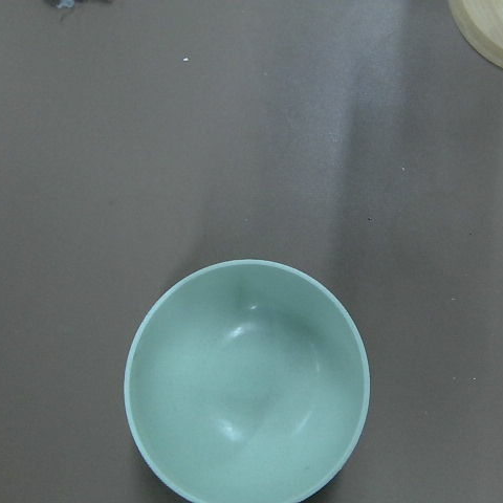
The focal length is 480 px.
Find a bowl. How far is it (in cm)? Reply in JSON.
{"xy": [246, 372], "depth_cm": 31.7}
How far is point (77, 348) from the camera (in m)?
0.329
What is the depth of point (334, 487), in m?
0.306
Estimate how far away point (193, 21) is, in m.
0.373
